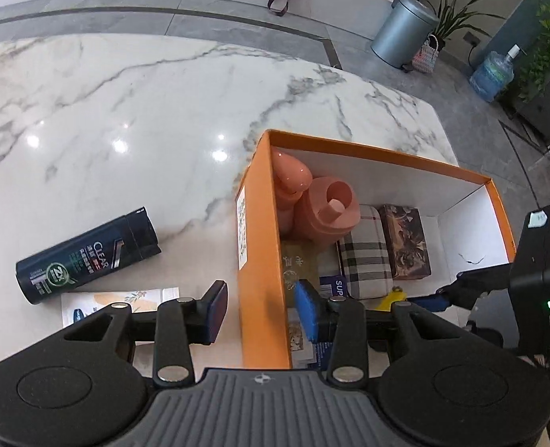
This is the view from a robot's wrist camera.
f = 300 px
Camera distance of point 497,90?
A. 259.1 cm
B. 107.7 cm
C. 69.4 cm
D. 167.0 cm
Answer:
D
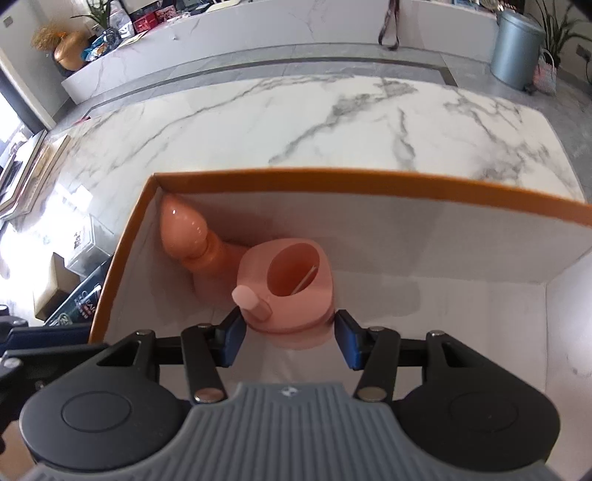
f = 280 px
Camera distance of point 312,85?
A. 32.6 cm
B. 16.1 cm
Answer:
A
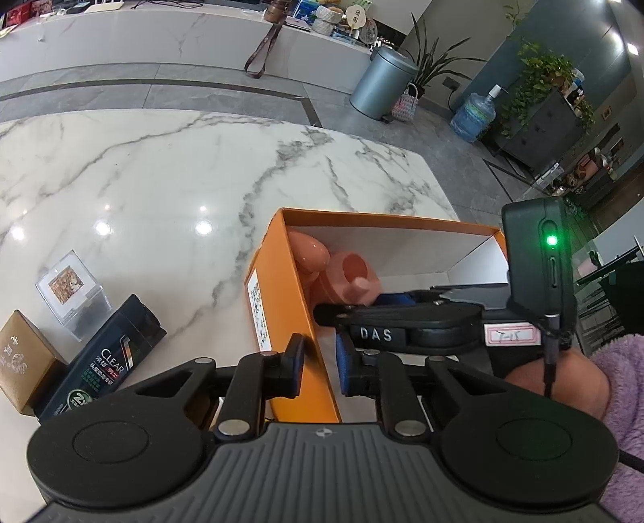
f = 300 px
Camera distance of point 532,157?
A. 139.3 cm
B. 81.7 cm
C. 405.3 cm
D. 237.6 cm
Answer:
D
